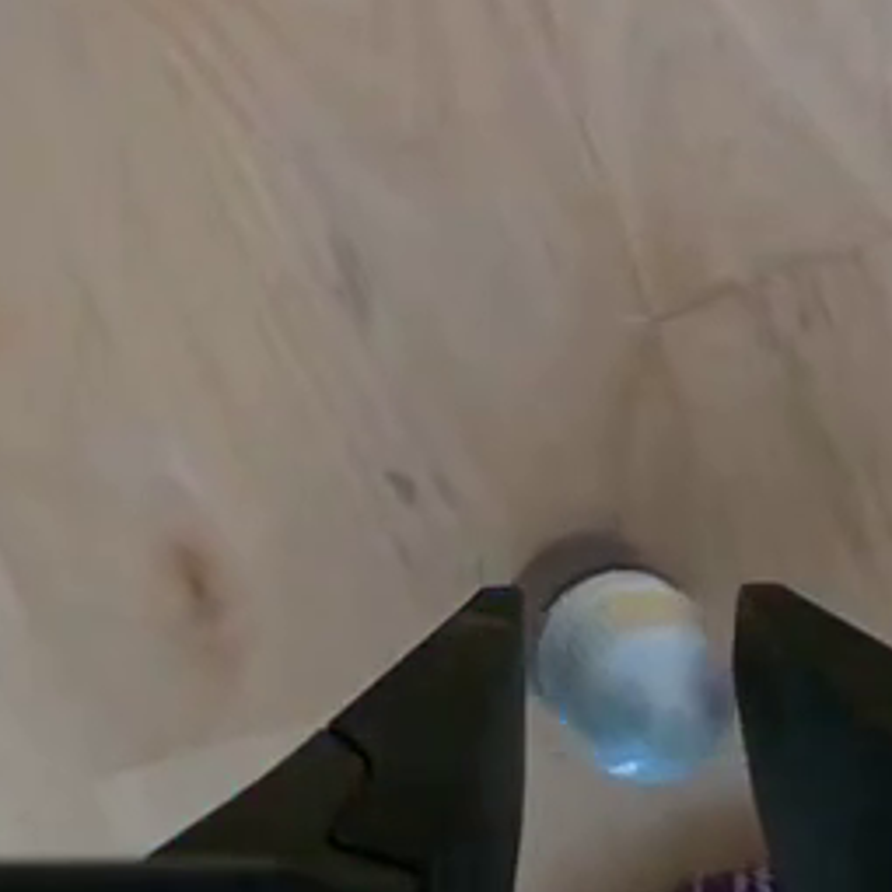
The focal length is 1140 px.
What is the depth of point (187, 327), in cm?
14.4
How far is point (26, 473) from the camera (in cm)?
15.1
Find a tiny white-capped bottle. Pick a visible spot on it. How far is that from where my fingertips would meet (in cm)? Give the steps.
Where the fingertips would meet: pixel (625, 629), depth ≈ 10.9 cm
Tiny white-capped bottle: pixel (631, 687), depth ≈ 11.9 cm
Ahead = object depth - fingertip depth = 11.9 - 10.9 = 1.0 cm
Right of the fingertips ≈ 0.2 cm
Down from the fingertips ≈ 0.8 cm
Distance = √(ahead² + right² + down²) = √(1.0² + 0.2² + 0.8²) = 1.3 cm
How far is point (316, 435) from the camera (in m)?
0.143
